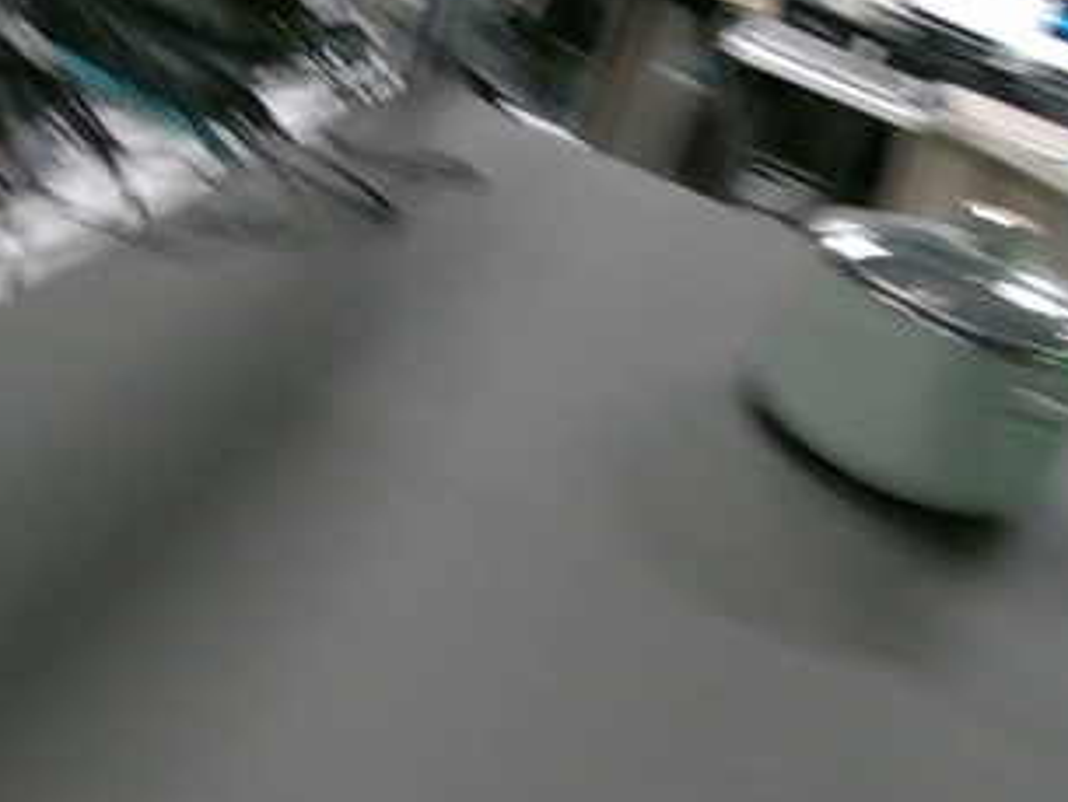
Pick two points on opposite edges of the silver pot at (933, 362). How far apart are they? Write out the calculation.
Actual size ~ 21.2 cm
Edge pixels: (875, 485), (1009, 216)
Size in the image = sqrt((1009 - 875)**2 + (485 - 216)**2) = 301 px
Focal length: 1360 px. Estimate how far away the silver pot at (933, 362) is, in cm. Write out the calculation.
Depth = focal length * actual size / size in the image = 1360 * 21.2 / 301 = 95.8 cm
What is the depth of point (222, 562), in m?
0.651
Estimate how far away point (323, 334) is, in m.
0.887
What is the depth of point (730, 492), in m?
0.891
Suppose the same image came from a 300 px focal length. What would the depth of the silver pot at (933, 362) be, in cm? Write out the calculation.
Depth = focal length * actual size / size in the image = 300 * 21.2 / 301 = 21.1 cm
